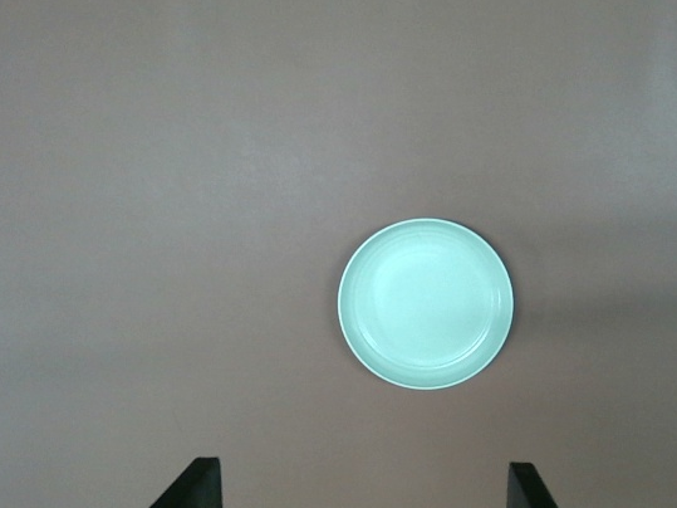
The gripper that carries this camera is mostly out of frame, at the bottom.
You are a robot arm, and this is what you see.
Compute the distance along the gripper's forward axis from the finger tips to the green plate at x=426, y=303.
41.6 centimetres
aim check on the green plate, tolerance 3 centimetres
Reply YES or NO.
NO
